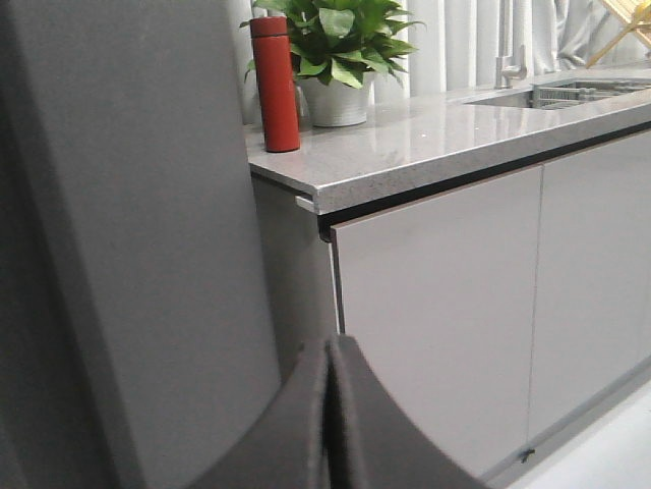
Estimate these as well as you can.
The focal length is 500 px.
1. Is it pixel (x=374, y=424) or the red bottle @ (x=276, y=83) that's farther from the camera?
the red bottle @ (x=276, y=83)
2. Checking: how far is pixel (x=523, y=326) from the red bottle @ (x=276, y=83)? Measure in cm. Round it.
approx. 77cm
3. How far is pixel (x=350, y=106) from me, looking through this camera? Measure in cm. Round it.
approx. 112cm
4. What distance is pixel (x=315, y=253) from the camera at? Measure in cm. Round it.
approx. 81cm
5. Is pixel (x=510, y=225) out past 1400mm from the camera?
no
